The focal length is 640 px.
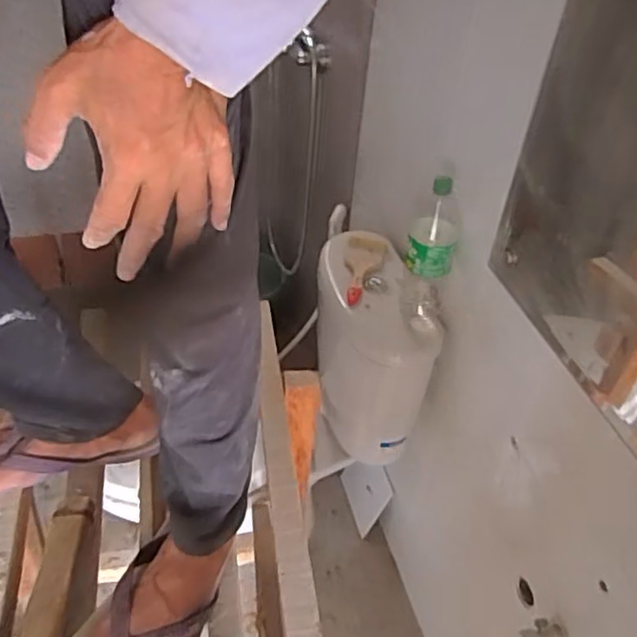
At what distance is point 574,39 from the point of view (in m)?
0.710

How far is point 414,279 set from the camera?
1134mm

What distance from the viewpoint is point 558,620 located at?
35.09 inches

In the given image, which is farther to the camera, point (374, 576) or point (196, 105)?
point (374, 576)

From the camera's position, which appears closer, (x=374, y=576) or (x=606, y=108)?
(x=606, y=108)

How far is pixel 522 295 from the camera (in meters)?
0.885

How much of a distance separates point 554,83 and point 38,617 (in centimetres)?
78.7

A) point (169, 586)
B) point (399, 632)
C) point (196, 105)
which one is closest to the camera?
point (196, 105)

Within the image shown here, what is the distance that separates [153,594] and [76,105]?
0.452m

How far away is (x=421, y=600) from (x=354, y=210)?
0.879m

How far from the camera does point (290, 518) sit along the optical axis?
0.735m

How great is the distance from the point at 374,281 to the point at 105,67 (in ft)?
2.809

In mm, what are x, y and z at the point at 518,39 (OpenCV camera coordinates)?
(294, -411, 940)

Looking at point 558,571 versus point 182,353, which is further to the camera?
point 558,571

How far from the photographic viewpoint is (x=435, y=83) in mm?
1075

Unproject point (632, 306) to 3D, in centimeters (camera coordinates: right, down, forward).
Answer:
(54.2, -2.0, 110.2)

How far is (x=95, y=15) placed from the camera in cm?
39.3

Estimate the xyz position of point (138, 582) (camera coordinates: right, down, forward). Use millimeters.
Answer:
(-174, 256, 618)

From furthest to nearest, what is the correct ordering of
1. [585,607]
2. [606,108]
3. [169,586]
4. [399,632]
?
1. [399,632]
2. [585,607]
3. [606,108]
4. [169,586]

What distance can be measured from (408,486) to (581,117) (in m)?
0.897

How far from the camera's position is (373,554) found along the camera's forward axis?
1558mm

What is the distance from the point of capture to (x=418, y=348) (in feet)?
3.652

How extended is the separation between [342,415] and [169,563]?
68.5 cm
